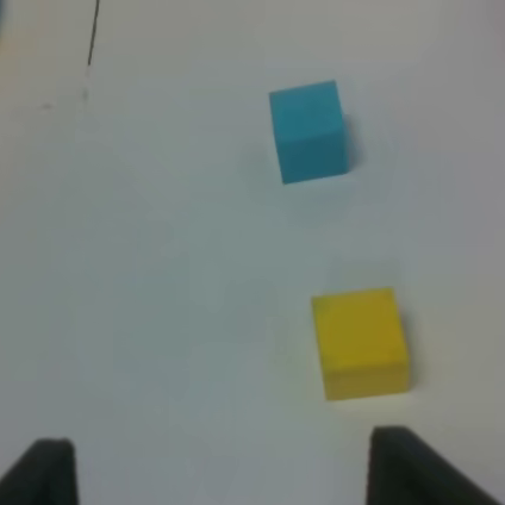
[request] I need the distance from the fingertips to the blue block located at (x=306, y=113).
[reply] It measures 33.1 cm.
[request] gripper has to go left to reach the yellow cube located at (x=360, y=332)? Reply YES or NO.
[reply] NO
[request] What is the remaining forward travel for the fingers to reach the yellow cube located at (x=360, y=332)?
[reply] Something like 21.0 cm.
